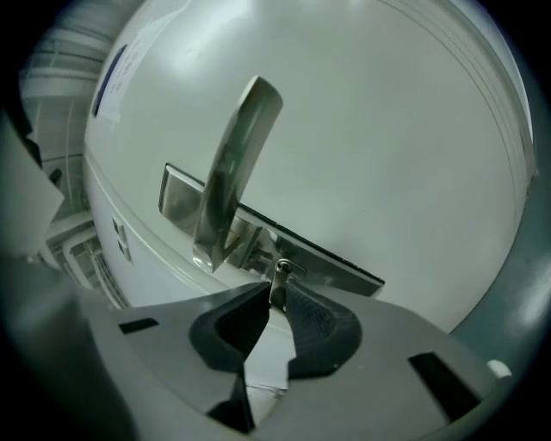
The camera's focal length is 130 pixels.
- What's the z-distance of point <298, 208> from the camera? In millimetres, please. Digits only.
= 124
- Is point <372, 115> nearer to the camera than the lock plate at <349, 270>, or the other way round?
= point <372, 115>
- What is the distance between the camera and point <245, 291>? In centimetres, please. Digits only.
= 8
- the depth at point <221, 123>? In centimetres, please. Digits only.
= 11
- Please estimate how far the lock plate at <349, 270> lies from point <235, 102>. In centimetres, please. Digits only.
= 21
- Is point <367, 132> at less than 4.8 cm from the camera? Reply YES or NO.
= NO
